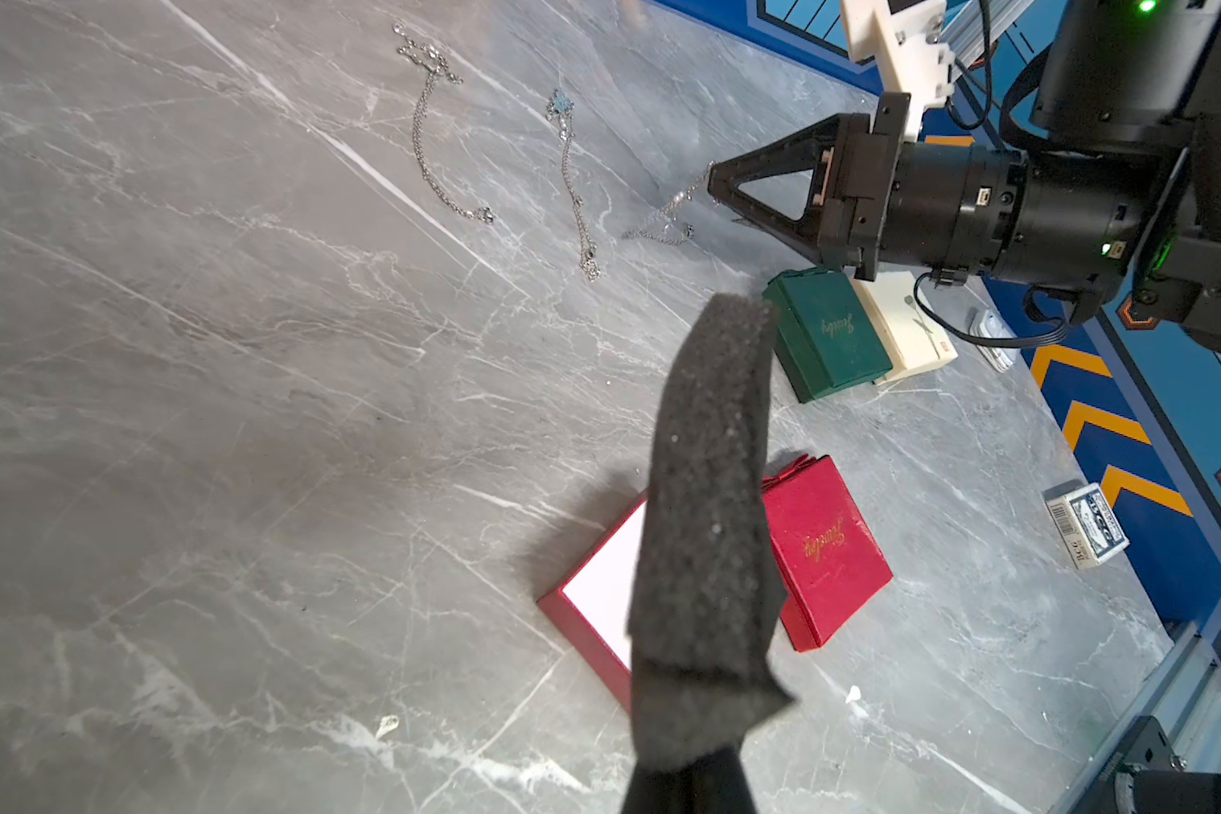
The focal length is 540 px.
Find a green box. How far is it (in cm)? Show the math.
Pixel: (832, 355)
Endpoints: (792, 271), (848, 387)
Size in the image = sqrt((848 - 792)^2 + (387 - 271)^2) = 129 px
True size: about 9.1 cm
Distance = focal length * true size / size in the image = 540 * 9.1 / 129 = 38.1 cm
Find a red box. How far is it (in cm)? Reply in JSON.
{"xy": [832, 563], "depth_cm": 32.9}
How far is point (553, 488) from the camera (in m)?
0.276
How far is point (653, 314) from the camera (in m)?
0.361
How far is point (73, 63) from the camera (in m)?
0.237
